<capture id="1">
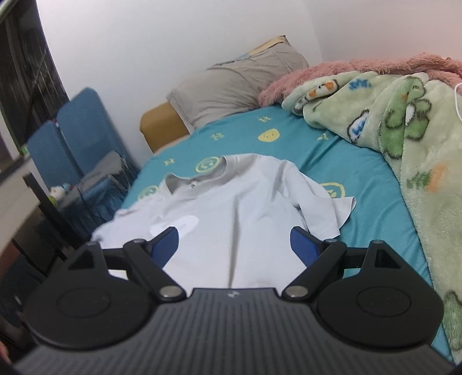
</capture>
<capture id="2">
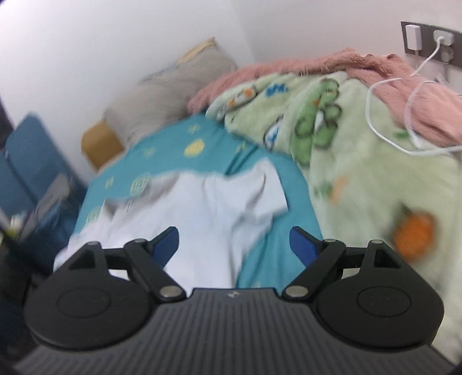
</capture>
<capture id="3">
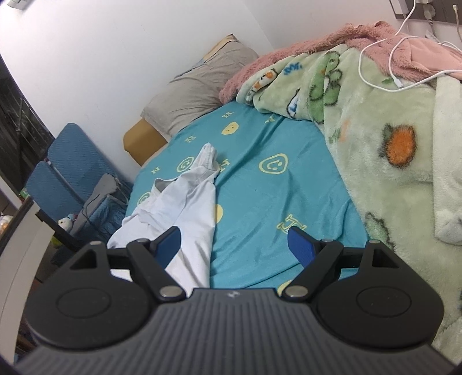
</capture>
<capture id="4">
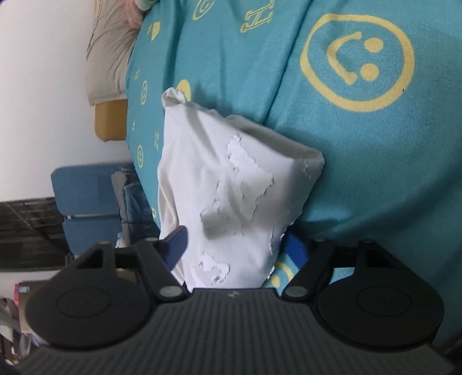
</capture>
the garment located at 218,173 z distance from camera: 0.136 m
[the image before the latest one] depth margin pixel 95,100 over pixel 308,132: 0.588 m
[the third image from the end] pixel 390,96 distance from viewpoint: 0.248 m
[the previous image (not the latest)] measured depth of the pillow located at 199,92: 1.011 m
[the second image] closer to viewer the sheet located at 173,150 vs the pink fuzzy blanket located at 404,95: the pink fuzzy blanket
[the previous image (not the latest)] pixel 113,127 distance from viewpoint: 1.189 m
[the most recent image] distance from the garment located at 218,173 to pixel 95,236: 1.631 m
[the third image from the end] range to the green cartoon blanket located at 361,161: 0.245 m
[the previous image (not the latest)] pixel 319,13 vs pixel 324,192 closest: pixel 324,192
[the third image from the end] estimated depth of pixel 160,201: 0.478 m
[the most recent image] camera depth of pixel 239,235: 0.128 m
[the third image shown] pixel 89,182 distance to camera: 1.247 m
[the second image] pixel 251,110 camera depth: 0.541 m
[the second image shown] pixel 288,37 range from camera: 0.761 m
